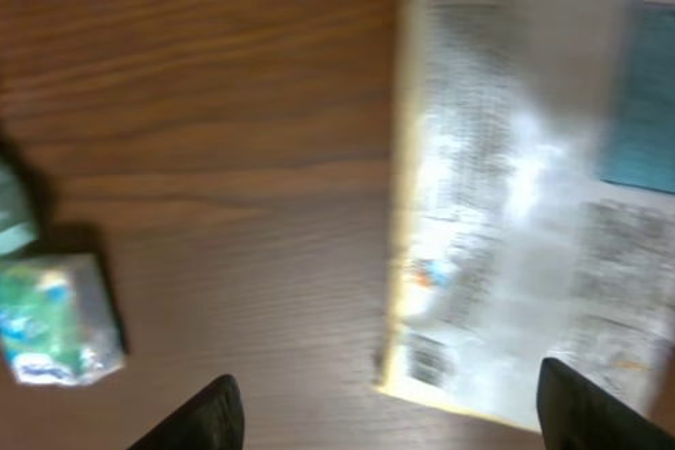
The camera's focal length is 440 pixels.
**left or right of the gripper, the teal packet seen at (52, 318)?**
Left

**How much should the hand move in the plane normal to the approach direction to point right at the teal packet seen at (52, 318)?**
6.7 inches left; 2.4 inches down

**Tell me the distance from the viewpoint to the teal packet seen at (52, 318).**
9.0 inches

